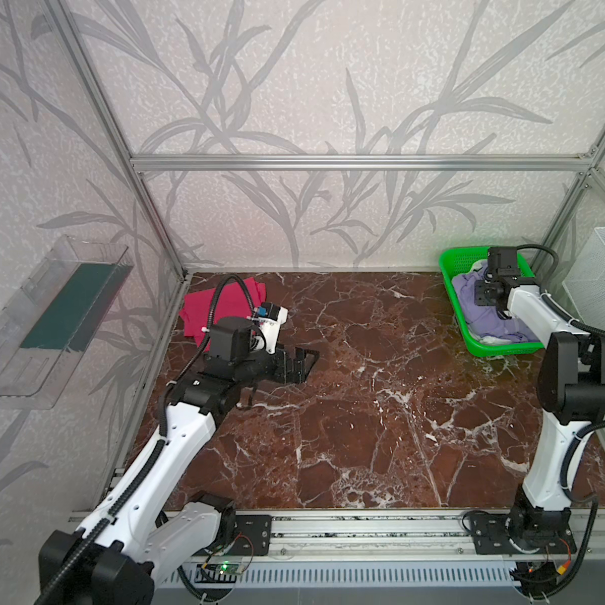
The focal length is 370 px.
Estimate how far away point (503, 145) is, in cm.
96.7
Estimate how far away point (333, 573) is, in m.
0.71
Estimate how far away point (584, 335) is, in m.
0.58
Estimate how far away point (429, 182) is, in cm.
104.4
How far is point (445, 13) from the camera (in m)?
0.75
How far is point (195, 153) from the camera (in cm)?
96.6
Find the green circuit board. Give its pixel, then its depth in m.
(229, 568), 0.717 m
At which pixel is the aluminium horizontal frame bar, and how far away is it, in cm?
(541, 162), 96.8 cm
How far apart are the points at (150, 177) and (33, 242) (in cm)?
40.5
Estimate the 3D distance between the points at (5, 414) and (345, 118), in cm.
91.1
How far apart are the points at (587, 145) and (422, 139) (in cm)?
43.0
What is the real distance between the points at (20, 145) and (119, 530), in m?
0.68
